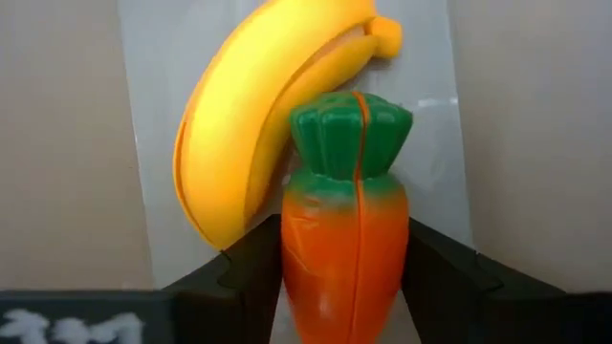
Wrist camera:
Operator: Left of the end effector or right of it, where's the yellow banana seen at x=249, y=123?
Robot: Left
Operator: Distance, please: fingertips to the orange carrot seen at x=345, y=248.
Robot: 1.3 in
